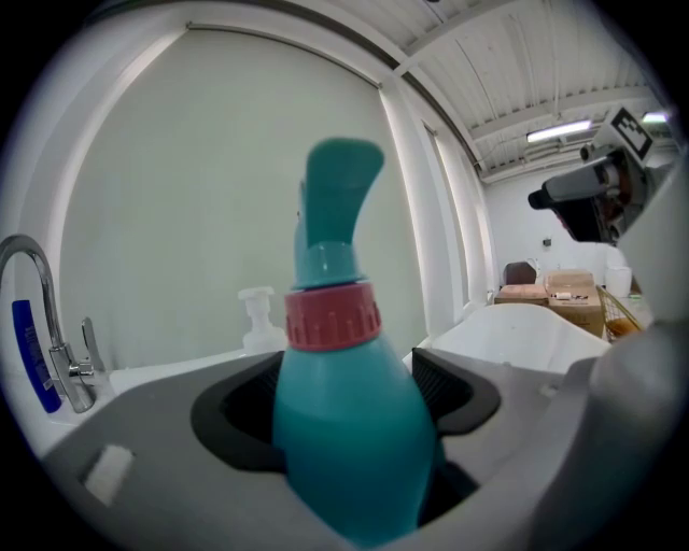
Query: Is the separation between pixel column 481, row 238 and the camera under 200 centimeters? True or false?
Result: true
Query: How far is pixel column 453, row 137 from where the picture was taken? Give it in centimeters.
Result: 154.1 centimeters
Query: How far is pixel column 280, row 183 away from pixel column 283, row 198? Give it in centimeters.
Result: 5.5 centimeters
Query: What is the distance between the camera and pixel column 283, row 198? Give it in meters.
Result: 0.467 meters
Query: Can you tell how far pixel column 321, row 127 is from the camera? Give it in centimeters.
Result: 57.0 centimeters
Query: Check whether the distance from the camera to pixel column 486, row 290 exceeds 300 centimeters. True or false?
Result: false
